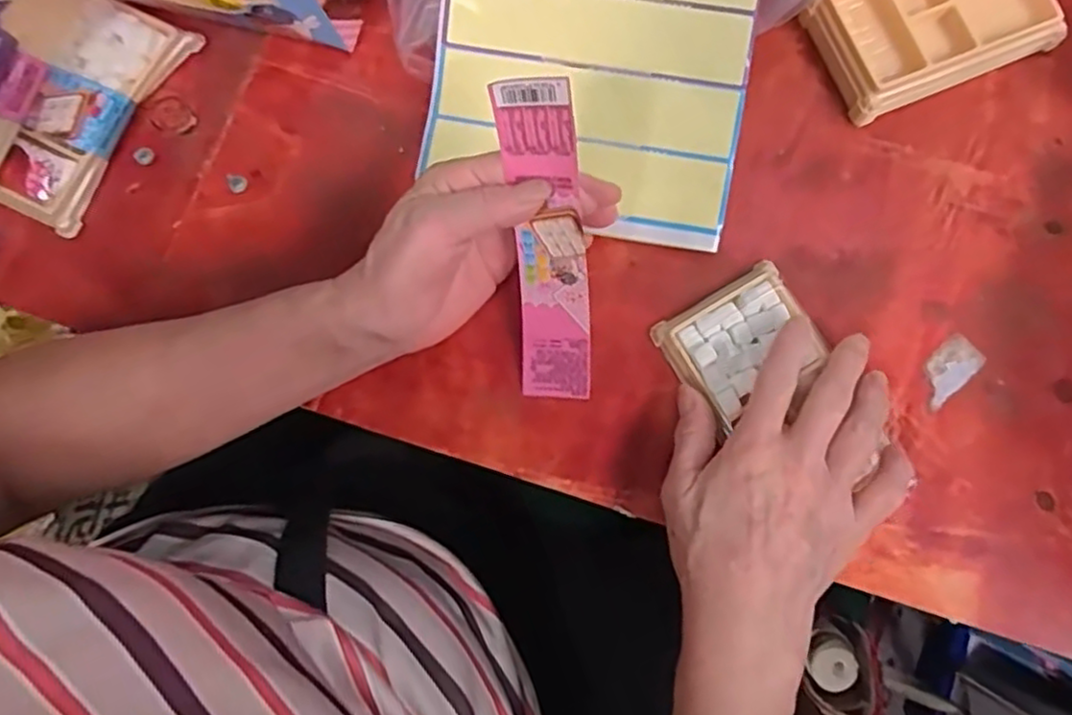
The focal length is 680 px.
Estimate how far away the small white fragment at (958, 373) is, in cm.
38.5
